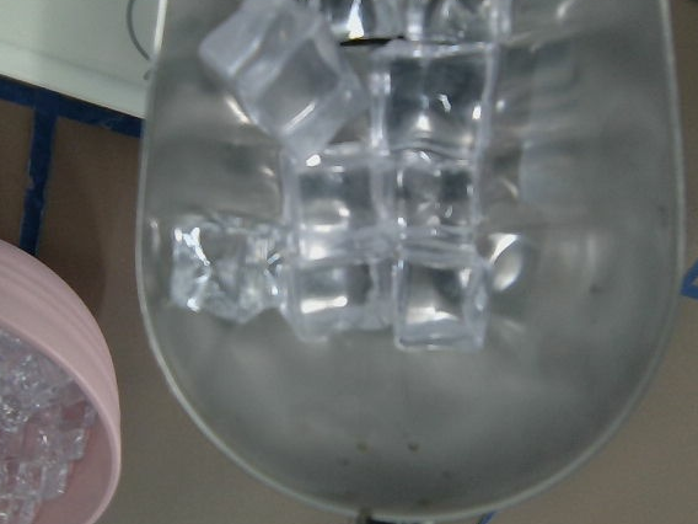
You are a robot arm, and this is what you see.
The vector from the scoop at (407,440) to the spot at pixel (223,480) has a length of 0.32 m.
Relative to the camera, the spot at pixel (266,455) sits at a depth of 0.15 m.
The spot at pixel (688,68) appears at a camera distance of 0.30 m.
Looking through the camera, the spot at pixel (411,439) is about 0.16 m away.
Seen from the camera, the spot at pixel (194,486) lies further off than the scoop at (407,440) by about 0.27 m.
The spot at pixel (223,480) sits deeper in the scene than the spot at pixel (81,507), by 0.14 m.
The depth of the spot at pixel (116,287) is 0.32 m.
